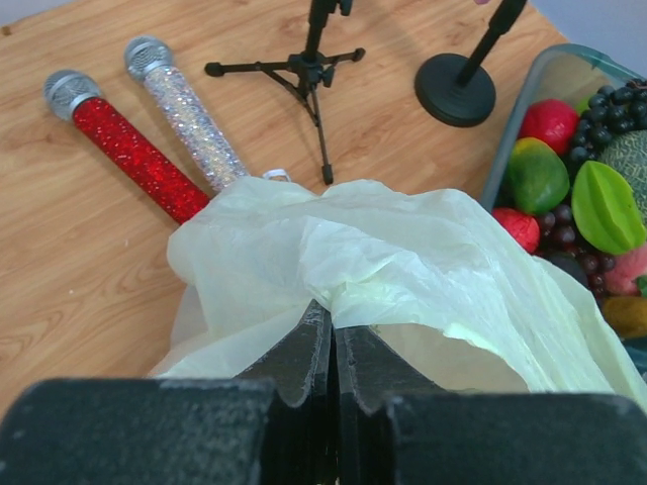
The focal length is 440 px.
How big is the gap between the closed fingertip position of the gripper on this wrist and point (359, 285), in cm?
2.8

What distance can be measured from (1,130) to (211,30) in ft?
0.833

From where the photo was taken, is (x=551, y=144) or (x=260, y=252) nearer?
(x=260, y=252)

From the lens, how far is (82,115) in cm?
42.3

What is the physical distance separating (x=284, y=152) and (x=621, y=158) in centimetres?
36.3

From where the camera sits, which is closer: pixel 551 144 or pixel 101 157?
pixel 101 157

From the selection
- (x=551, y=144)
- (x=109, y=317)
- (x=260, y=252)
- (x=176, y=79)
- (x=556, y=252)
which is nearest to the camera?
(x=260, y=252)

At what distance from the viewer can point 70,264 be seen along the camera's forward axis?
410mm

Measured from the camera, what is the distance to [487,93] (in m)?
0.559

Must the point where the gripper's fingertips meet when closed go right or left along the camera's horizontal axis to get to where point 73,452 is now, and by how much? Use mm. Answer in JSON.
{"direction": "left", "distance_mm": 21}

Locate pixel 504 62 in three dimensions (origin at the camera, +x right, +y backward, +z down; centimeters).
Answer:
(25.7, -60.9, -25.5)

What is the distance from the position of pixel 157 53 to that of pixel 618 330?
21.83 inches

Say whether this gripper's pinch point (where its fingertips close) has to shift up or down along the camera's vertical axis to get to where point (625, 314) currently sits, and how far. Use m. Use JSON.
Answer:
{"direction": "down", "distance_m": 0.055}

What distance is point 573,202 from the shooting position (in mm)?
443

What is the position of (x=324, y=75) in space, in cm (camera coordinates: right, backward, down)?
(0.1, -46.5, -17.8)

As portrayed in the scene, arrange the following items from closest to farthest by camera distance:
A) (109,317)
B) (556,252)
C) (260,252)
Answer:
(260,252) < (109,317) < (556,252)

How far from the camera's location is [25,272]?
401mm

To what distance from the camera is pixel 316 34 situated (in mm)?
421

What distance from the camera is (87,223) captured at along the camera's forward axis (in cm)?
42.7

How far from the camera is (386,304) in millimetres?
120

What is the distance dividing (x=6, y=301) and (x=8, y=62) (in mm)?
264

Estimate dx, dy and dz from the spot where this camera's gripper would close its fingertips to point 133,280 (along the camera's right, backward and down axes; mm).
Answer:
(-181, -266, 17)

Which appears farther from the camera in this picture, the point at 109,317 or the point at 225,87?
the point at 225,87

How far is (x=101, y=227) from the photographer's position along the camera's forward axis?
427 mm

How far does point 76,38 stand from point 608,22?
0.725 m

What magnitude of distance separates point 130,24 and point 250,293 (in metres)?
0.485

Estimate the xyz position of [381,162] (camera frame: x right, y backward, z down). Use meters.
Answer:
(0.068, -0.511, -0.094)
